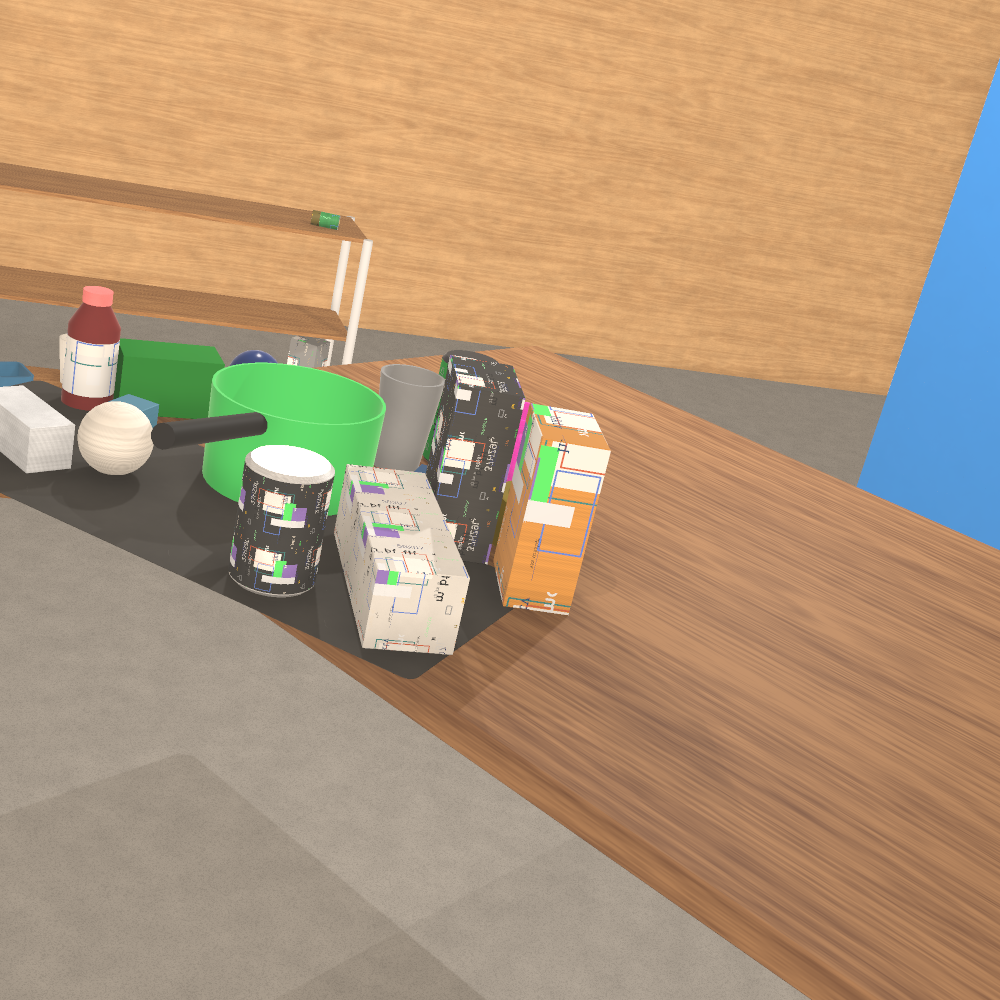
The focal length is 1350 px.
**Question:** Find the depth of the block at (34, 432). [centimeters]
**Answer:** 123

**Question:** How far from the camera would you say the ball at (115, 438) is? [centimeters]
**Answer:** 124

**Question:** How far is it from the bottle at (91, 351) over to the cup at (406, 414)? [centimeters]
**Answer:** 33

**Question:** Estimate the camera's range to the cup at (406, 414). [centimeters]
**Answer:** 140

**Question:** How far is the bottle at (91, 351) from where the picture was taken? [centimeters]
**Answer:** 139

**Question:** the depth at the surface at (140, 738)? [centimeters]
**Answer:** 227

